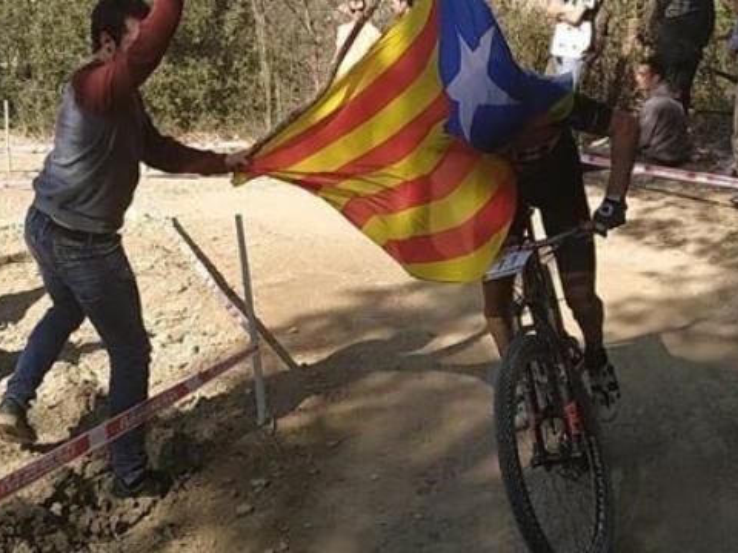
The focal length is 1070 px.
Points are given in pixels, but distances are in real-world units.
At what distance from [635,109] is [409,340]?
6424 mm

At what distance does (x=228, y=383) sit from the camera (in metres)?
5.70

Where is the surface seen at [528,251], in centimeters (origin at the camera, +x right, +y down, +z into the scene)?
(58, -9, 389)

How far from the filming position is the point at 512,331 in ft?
14.6

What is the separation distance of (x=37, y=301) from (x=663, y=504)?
457 centimetres

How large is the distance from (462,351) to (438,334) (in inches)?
13.5

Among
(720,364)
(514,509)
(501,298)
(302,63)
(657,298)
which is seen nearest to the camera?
(514,509)

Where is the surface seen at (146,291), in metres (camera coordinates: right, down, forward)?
(-1.51, 0.10, 7.29)

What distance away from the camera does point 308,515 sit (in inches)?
175

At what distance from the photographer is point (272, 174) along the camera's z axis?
479cm

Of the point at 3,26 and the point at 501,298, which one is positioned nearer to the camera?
the point at 501,298

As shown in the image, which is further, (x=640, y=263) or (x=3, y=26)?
(x=3, y=26)

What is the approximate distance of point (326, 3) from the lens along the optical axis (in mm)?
12981

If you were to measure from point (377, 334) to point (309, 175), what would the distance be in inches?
68.7

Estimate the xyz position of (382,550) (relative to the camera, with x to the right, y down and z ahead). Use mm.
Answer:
(51, 1069, 4160)

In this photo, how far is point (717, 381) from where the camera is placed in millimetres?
5342

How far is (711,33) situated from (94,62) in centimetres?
802

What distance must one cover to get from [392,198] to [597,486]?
151cm

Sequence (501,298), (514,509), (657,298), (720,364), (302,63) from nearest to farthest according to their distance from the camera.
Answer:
(514,509) → (501,298) → (720,364) → (657,298) → (302,63)

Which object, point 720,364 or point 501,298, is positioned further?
point 720,364

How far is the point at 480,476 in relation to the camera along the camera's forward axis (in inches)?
181

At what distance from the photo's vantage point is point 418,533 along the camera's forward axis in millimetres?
4242

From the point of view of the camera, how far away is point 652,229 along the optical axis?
827 cm
